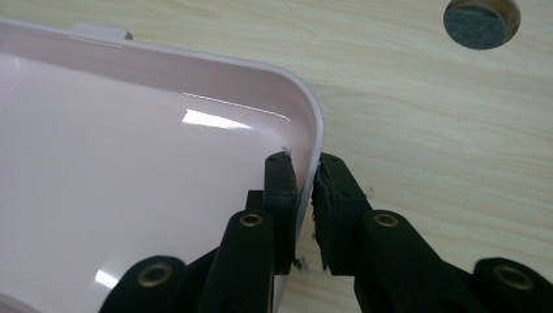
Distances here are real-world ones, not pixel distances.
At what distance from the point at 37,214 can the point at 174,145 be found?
0.095 m

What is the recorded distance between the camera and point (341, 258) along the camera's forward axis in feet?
0.245

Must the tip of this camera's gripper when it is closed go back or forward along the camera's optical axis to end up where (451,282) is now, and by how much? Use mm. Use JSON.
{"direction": "back", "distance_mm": 62}

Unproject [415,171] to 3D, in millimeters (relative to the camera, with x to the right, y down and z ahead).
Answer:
(94, 10, 192)

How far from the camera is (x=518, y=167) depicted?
181 millimetres

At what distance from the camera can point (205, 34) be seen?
24.0 centimetres

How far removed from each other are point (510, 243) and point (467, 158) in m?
0.057

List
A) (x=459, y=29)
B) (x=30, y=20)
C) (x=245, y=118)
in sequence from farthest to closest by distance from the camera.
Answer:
(x=30, y=20)
(x=459, y=29)
(x=245, y=118)

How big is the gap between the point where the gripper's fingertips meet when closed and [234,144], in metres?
0.057

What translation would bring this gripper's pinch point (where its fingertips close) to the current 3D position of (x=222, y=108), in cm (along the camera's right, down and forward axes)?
(-3.9, -3.4, 5.0)

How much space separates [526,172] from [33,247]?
0.999 feet

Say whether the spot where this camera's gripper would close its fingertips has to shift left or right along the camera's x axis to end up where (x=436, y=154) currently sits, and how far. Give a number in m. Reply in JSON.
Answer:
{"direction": "right", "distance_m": 0.100}

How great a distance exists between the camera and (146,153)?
16.5 centimetres

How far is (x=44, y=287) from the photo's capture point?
154 mm

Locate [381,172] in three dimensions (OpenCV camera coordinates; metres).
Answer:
(0.073, 0.011, 0.195)

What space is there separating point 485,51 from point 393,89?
0.220ft

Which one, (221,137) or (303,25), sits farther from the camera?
(303,25)

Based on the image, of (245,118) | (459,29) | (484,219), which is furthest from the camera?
(459,29)

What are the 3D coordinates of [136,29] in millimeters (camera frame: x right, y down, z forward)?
(-126, -115, 255)

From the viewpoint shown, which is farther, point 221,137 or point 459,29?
point 459,29

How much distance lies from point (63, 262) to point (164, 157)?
8.3 centimetres

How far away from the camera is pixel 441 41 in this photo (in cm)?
20.3

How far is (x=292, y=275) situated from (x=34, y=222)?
0.164 meters

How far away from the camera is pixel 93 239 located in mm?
162

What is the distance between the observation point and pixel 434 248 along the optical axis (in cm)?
18.2

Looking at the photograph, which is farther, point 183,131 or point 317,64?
point 317,64

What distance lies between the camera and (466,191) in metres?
0.184
